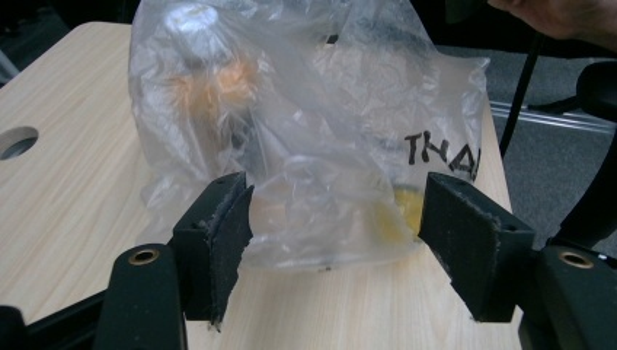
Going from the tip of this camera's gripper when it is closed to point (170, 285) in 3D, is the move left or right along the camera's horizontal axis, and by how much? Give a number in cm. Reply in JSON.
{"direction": "left", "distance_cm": 3.5}

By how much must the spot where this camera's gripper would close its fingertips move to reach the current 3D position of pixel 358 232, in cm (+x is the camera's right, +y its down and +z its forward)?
(2.1, 2.8, 8.1)

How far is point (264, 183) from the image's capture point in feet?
0.56

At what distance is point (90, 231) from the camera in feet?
0.91

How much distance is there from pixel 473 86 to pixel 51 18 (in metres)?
2.40

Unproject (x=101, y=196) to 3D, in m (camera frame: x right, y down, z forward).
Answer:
(-0.199, 0.020, 0.300)

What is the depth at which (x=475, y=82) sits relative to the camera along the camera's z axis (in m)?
0.24

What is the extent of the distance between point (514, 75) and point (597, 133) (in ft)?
1.33

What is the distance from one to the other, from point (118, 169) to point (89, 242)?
3.11 inches

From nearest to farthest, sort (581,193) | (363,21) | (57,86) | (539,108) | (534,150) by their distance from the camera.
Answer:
(363,21), (57,86), (581,193), (534,150), (539,108)

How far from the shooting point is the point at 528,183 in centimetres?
105.3

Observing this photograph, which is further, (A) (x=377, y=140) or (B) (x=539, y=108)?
(B) (x=539, y=108)

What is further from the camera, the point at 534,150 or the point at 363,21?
the point at 534,150

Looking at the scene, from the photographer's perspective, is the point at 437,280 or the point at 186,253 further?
the point at 437,280

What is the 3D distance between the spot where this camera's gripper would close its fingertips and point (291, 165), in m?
0.07

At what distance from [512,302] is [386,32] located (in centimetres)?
29.0

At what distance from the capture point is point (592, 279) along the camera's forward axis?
0.06 m

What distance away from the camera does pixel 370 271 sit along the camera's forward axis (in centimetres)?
25.5

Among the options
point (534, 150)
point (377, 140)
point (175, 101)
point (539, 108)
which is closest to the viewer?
point (175, 101)

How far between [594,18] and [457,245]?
34.7 centimetres

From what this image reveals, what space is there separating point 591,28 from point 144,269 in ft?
1.37

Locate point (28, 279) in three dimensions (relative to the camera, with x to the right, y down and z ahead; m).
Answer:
(-0.227, 0.084, 0.254)

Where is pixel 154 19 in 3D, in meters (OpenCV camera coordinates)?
(-0.080, -0.081, 0.163)

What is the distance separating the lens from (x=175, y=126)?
163 mm

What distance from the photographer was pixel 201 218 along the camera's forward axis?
75 millimetres

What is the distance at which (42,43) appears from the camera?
5.491ft

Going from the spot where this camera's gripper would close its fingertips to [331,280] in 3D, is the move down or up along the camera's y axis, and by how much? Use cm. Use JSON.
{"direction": "down", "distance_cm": 7.6}
